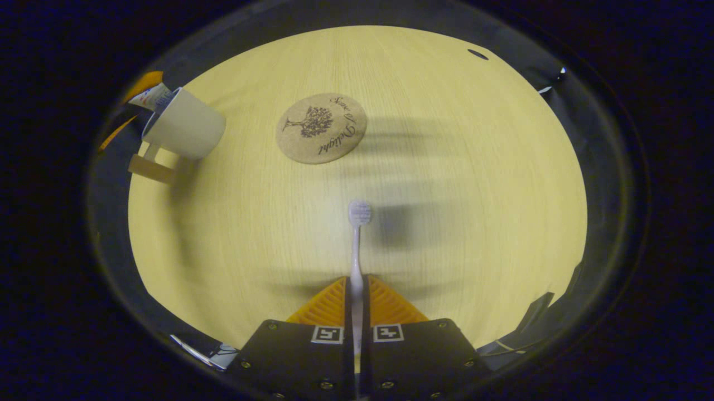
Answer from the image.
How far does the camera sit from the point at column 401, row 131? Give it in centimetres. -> 14.2 centimetres
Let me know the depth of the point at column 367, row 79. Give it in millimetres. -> 144 millimetres
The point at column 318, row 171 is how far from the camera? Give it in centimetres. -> 14.6 centimetres
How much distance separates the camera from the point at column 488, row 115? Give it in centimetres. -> 13.4 centimetres
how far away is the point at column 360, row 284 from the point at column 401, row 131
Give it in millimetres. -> 151 millimetres
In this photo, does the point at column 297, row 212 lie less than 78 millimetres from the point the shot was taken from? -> No
